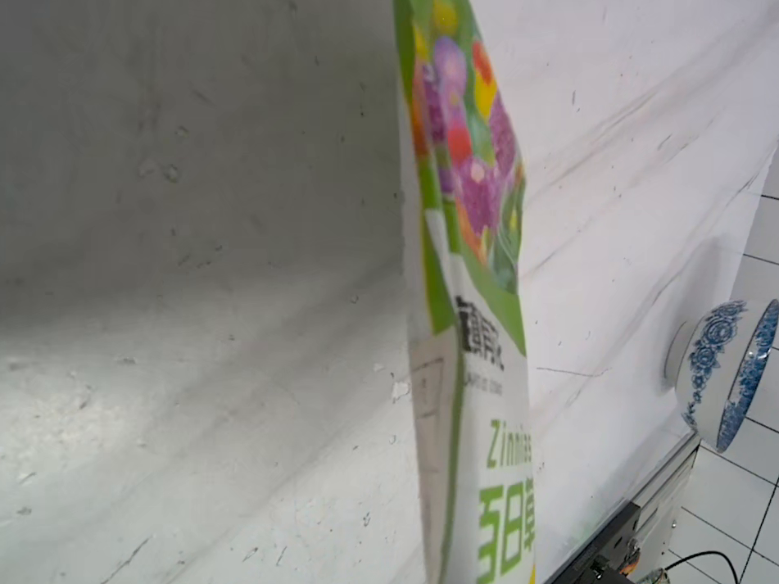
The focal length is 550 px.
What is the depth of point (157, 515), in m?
0.14
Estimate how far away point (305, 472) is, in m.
0.17
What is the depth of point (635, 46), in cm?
24.6
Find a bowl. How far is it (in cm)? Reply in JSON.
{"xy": [725, 373], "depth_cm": 42.3}
